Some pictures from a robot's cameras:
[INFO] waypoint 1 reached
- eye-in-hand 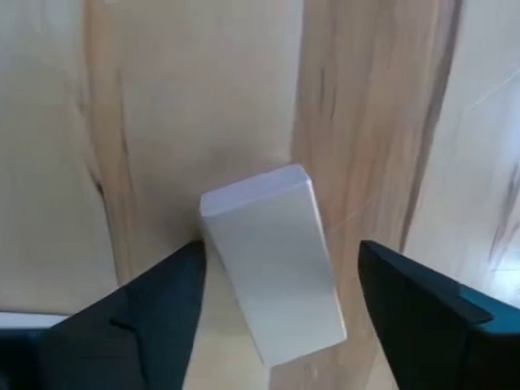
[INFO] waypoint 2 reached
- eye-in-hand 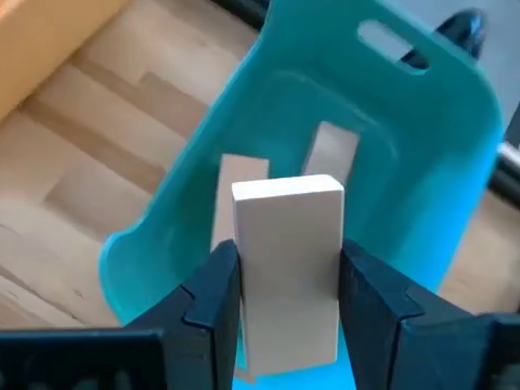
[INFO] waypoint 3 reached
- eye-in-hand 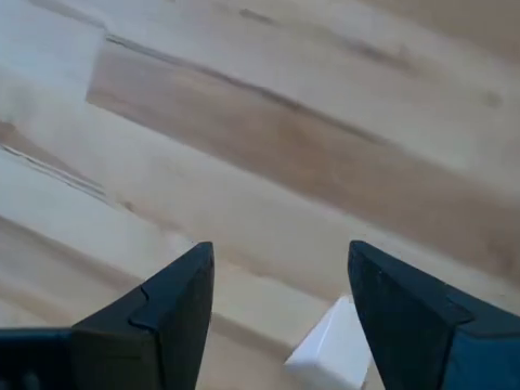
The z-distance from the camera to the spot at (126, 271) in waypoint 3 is 20.9 cm.
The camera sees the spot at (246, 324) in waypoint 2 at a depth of 10.5 cm.
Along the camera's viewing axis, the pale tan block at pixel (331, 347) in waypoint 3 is 20.4 cm out.
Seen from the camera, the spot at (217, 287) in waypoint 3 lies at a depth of 20.5 cm.
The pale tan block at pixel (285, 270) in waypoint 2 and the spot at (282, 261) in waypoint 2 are 0.3 cm apart.
